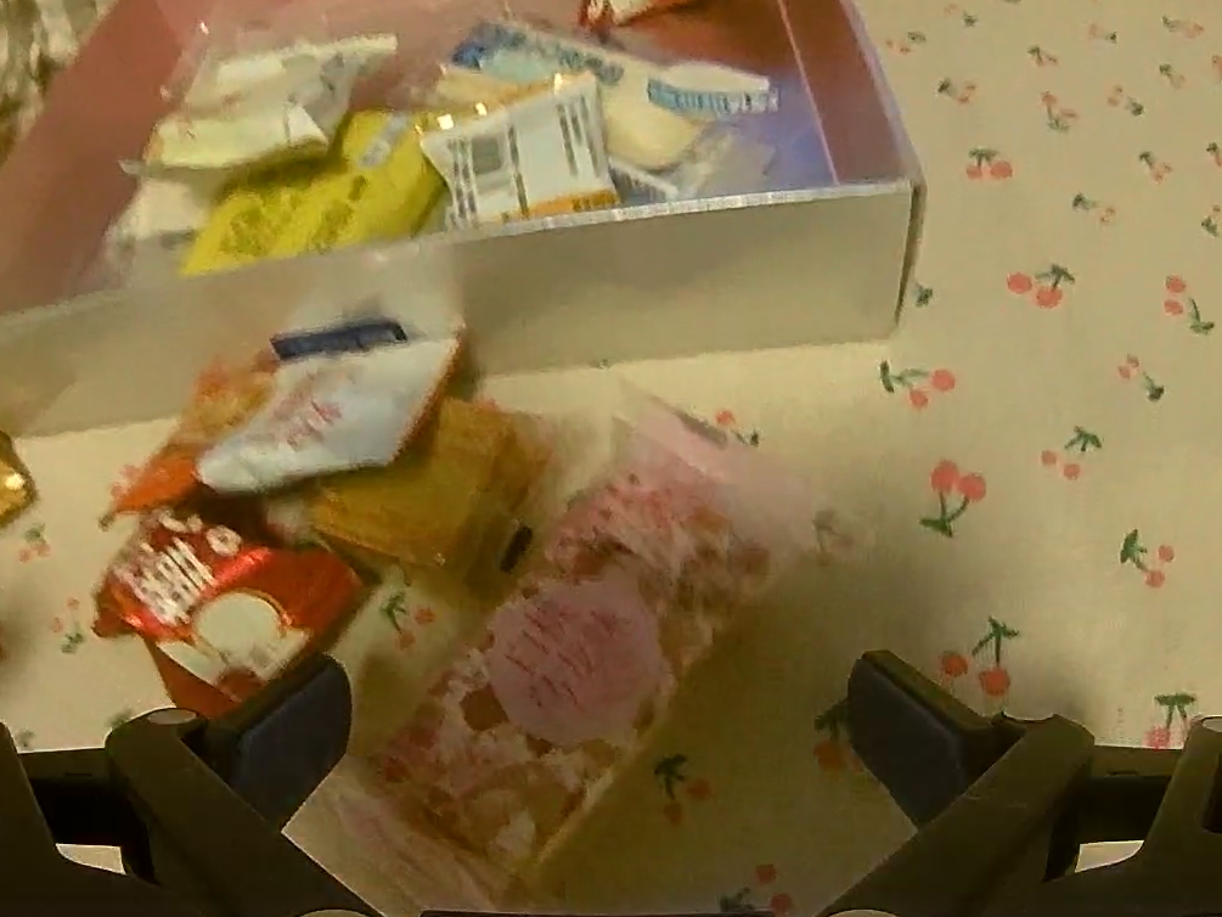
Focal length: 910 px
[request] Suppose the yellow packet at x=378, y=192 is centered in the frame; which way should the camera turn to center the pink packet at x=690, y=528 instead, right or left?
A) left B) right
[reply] B) right
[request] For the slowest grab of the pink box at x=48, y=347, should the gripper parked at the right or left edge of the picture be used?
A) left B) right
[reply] B) right
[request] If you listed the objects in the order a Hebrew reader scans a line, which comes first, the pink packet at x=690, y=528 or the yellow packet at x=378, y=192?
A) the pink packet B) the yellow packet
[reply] A) the pink packet
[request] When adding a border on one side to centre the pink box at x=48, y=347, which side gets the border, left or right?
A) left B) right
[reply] A) left
